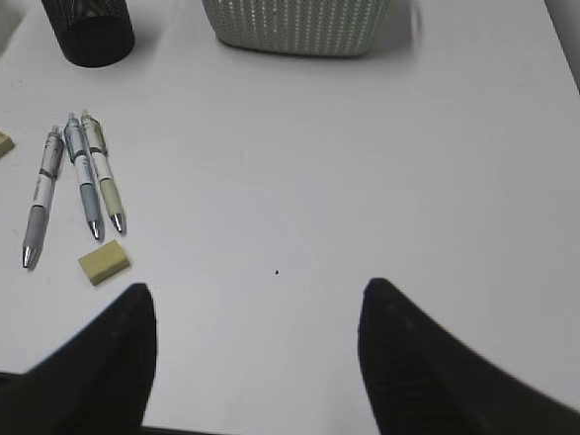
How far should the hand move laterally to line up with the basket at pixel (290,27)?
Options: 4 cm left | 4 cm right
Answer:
4 cm right
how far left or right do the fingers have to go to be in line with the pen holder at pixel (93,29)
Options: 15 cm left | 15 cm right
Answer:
15 cm left
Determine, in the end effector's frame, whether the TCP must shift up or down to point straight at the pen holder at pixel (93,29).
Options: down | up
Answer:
up
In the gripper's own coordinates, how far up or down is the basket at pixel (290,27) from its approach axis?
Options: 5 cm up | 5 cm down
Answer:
5 cm up
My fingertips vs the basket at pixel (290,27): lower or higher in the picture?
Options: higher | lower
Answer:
lower
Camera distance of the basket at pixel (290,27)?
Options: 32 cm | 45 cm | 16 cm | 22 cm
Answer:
45 cm
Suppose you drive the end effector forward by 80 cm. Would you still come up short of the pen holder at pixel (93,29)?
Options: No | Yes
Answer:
No
